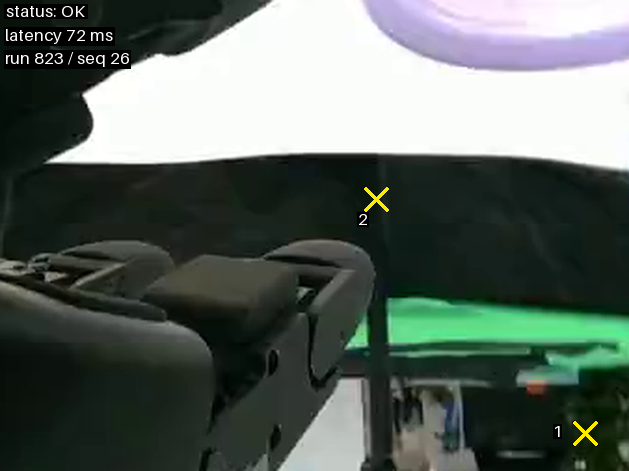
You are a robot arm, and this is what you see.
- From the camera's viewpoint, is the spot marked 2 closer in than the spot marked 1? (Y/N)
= Y
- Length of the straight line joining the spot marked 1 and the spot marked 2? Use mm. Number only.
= 3667
